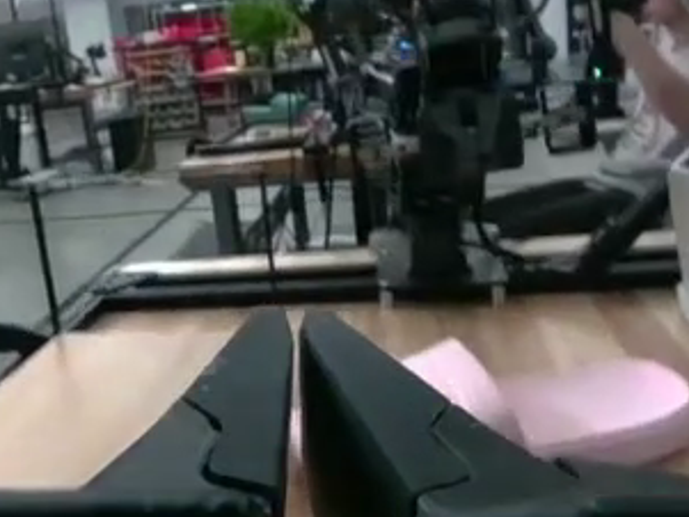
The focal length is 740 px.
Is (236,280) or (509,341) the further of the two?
(236,280)

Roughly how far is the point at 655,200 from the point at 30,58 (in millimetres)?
5285

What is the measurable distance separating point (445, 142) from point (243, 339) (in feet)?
2.101

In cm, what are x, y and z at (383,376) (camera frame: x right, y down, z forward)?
(0.4, 1.3, 8.4)

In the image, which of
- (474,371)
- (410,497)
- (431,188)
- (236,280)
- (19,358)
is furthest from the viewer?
(236,280)

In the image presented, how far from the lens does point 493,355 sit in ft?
2.098

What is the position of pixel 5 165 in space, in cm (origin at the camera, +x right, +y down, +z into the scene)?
(-261.1, -71.1, 538.5)

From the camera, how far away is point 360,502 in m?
0.076

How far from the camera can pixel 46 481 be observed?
413 millimetres

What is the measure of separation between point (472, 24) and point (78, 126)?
17.185 feet

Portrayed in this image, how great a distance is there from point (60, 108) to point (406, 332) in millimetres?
5226

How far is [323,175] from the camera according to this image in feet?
5.888

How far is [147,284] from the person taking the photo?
856mm

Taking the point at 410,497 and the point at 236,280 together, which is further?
the point at 236,280

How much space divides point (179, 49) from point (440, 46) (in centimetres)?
487.9

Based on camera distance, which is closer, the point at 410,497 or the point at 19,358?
the point at 410,497

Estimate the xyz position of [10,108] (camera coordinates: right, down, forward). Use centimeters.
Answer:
(-252.0, -113.0, 525.0)

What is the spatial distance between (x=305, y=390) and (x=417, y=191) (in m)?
0.665

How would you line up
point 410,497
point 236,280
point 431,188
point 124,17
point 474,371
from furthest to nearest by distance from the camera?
point 124,17 > point 236,280 > point 431,188 > point 474,371 > point 410,497

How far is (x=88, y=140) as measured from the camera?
212.27 inches

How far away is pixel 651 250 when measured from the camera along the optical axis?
30.97 inches

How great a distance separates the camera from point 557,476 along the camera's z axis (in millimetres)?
67

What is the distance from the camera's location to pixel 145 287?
2.786ft
